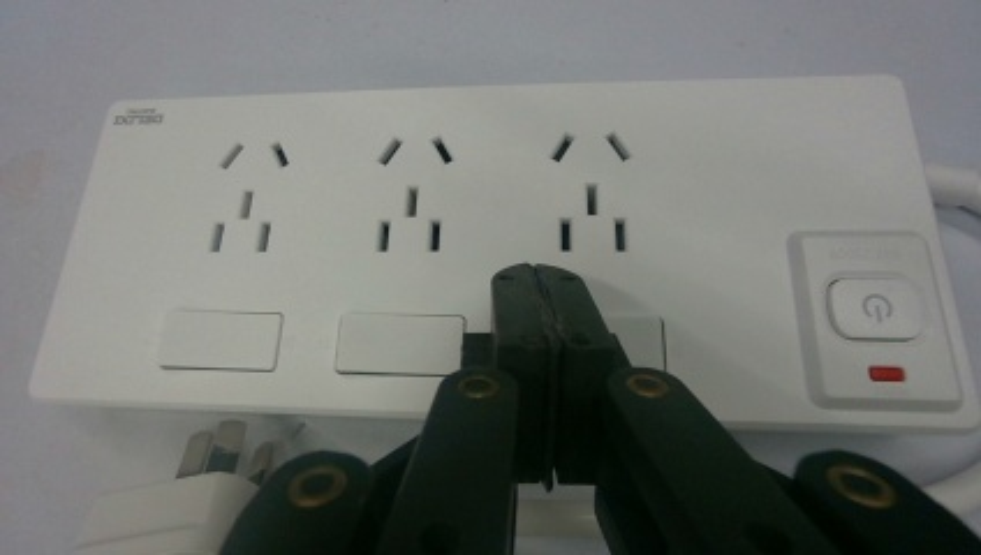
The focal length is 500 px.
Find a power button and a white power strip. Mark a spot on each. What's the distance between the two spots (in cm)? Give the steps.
Power button: pixel (875, 311), depth ≈ 10.6 cm
White power strip: pixel (498, 243), depth ≈ 12.1 cm
Gap in the image plane ≈ 8.1 cm
Depth gap = 12.1 − 10.6 = 1.5 cm
Total distance = √(gap in the image plane² + depth gap²) = √(8.1² + 1.5²) = 8.2 cm
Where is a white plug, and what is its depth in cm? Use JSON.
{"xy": [174, 491], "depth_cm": 10.5}
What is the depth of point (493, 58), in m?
0.167
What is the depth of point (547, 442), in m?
0.079
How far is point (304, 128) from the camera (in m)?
0.136
